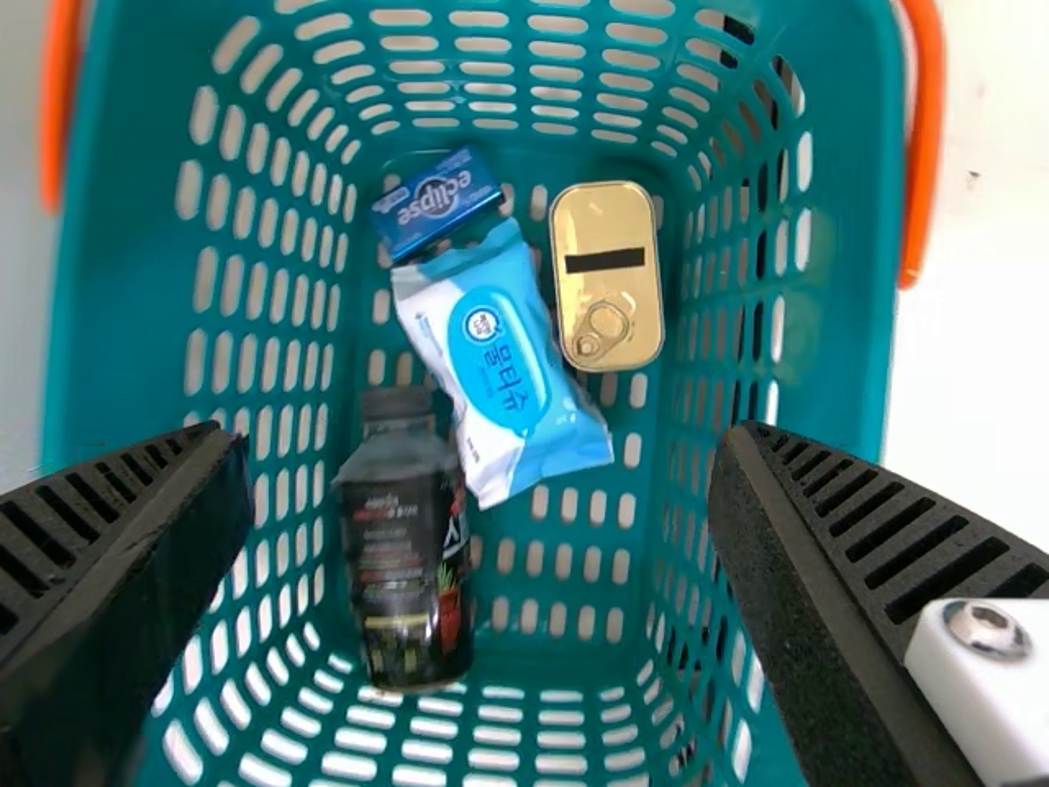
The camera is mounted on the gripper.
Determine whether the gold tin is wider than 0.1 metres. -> no
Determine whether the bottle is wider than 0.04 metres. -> yes
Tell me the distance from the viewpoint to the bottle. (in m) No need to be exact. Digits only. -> 0.33
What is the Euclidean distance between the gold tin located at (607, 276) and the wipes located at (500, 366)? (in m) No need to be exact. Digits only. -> 0.08
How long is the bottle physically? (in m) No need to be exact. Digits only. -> 0.16
